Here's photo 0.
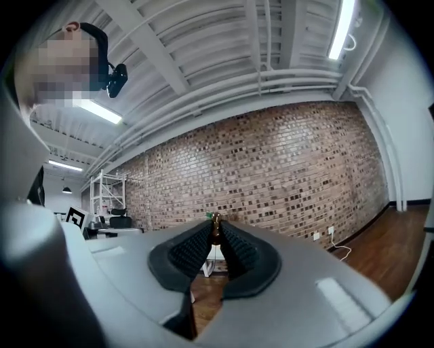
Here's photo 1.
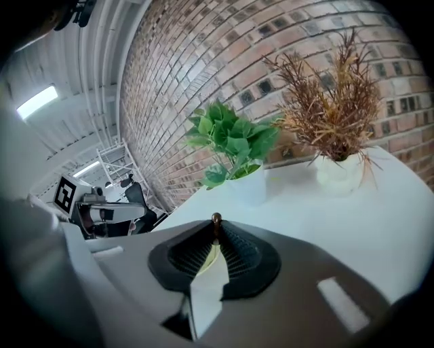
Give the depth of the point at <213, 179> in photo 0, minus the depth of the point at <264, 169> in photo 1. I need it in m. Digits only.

1.02

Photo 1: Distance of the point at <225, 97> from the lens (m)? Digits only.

0.35

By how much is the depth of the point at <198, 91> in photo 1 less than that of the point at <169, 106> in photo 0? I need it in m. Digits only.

0.89

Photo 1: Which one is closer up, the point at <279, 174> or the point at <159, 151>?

point at <279, 174>

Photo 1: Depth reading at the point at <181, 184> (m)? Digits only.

0.94

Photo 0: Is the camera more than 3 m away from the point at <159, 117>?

no

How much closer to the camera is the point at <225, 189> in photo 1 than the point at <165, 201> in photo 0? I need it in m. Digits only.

1.15

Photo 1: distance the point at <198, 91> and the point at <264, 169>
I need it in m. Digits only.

0.45

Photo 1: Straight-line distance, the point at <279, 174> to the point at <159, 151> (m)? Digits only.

0.97

